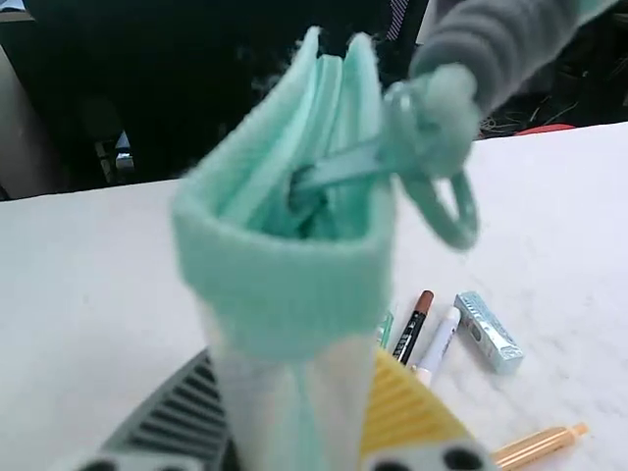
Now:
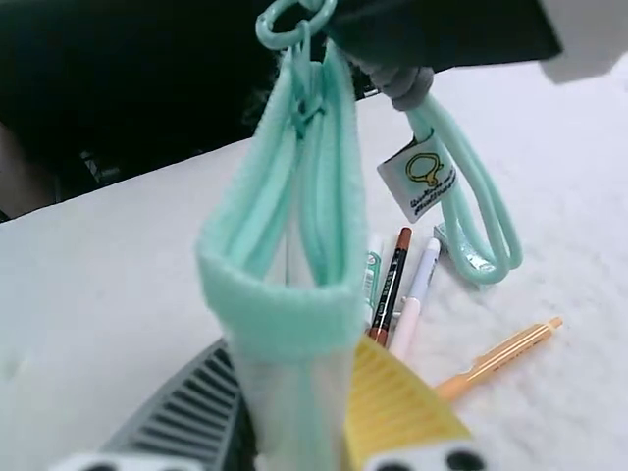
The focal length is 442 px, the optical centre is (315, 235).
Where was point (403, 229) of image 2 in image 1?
[425, 291]
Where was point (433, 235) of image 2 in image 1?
[454, 304]
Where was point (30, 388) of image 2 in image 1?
out of view
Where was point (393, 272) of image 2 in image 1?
[408, 336]
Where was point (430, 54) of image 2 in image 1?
moved
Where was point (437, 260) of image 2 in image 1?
[455, 331]
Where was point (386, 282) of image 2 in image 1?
[397, 345]
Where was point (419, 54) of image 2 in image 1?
moved
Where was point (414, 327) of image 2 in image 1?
hidden
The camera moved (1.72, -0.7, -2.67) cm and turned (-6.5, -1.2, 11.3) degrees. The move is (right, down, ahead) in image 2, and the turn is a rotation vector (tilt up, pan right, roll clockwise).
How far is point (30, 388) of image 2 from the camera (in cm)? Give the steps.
Match in image 1: out of view, so can't triangulate
Depth by eye: about 30.8 cm
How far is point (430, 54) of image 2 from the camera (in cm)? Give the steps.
Match in image 1: it moved, so can't triangulate
Depth by eye: about 11.7 cm
